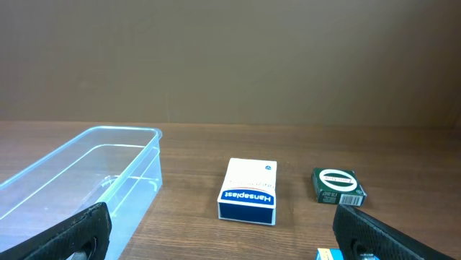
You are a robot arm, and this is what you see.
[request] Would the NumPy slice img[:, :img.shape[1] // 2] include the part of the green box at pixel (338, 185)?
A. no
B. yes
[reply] A.
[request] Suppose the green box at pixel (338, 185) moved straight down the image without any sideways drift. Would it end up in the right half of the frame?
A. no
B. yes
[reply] B.
